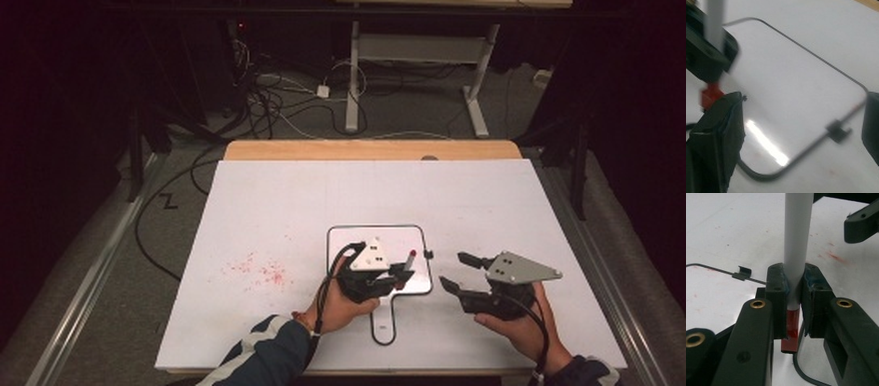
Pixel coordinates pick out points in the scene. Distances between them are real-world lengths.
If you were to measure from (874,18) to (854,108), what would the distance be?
23.2 centimetres

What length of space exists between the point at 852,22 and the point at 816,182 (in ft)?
0.941

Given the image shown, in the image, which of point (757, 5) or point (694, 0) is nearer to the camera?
point (694, 0)

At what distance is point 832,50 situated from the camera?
312mm

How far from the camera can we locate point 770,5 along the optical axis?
0.383 m

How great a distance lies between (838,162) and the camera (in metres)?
0.192

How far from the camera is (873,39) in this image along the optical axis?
13.62 inches

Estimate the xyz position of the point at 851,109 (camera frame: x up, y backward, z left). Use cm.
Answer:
(-1.3, -23.4, -6.9)

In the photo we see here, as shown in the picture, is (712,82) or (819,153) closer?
(712,82)

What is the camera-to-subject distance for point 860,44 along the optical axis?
332mm

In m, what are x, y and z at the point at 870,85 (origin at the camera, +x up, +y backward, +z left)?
(0.012, -0.269, -0.102)

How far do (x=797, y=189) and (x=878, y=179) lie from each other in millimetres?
67

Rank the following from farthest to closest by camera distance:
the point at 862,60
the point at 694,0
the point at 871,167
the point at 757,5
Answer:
the point at 757,5 > the point at 862,60 > the point at 871,167 > the point at 694,0

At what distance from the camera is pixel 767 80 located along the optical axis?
0.249m

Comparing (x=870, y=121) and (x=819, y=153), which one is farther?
(x=819, y=153)

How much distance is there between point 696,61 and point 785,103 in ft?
0.357

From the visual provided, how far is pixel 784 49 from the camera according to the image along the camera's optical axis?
29.5 cm

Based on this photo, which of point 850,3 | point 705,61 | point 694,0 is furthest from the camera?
point 850,3

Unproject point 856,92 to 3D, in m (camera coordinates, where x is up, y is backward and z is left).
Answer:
(0.005, -0.254, -0.081)

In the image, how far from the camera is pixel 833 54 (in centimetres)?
30.5

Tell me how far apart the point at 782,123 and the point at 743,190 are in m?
0.067

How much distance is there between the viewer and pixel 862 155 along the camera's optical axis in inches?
7.85

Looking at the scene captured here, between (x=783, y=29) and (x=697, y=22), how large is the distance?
0.649 ft
